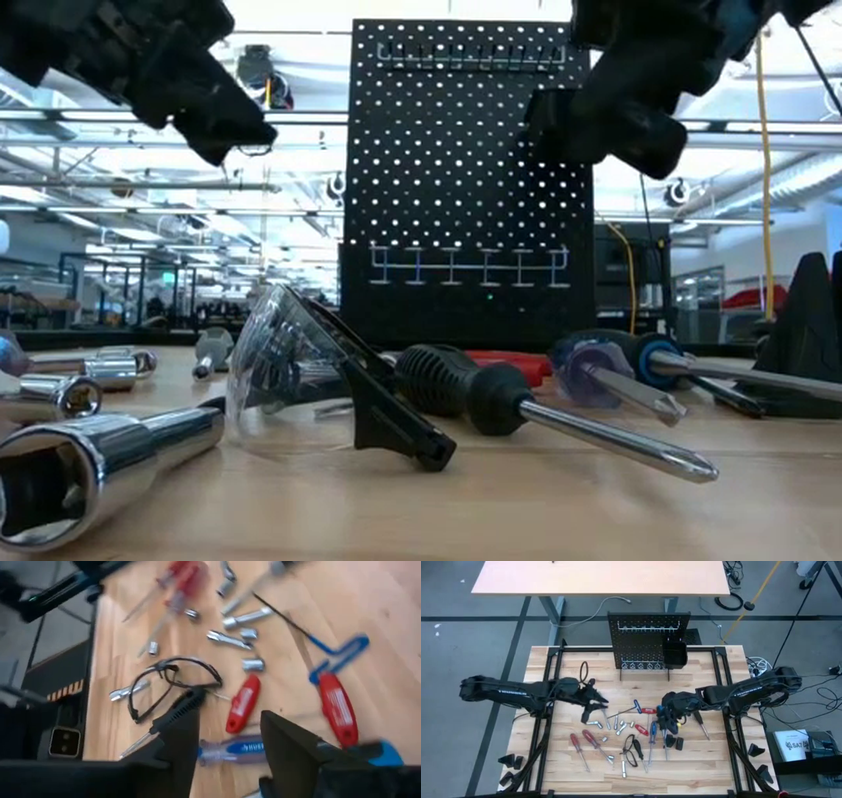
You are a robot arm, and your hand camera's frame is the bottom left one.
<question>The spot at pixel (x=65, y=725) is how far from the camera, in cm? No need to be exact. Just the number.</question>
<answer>35</answer>
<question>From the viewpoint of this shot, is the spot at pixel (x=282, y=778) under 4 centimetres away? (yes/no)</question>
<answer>No.</answer>
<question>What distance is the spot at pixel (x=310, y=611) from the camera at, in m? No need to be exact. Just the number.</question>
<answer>0.28</answer>
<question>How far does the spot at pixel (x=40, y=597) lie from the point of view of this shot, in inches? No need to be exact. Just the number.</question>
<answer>23</answer>
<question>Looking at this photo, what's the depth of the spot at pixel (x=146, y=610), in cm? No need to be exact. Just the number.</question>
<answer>42</answer>
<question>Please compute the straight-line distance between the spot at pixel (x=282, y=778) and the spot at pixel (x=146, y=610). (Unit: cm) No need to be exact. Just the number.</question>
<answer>41</answer>
